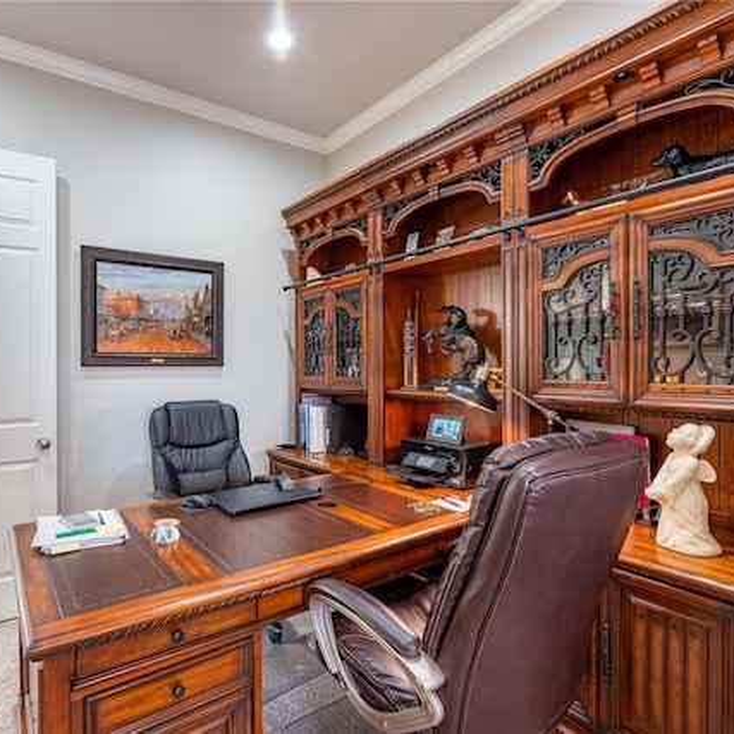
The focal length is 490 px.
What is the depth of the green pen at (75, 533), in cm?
158.4
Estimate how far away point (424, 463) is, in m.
2.44
